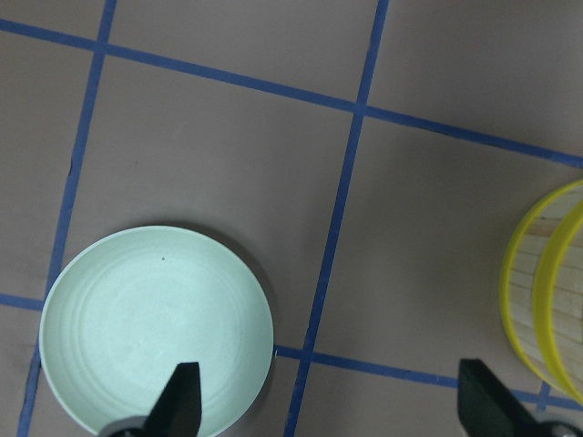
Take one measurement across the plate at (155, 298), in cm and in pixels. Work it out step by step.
Actual size ≈ 20.1 cm
Opposite edges: (40, 327), (272, 333)
Size in pixels = √((272 − 40)² + (333 − 327)²) = 232 px
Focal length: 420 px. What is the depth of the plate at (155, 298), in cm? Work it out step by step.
Depth = focal length × actual size / size in pixels = 420 × 20.1 / 232 = 36.4 cm
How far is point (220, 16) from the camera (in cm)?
39.1
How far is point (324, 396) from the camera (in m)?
0.408
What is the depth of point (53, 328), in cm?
37.0
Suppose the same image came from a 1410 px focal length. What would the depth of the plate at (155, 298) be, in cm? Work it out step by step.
Depth = focal length × actual size / size in pixels = 1410 × 20.1 / 232 = 122.2 cm
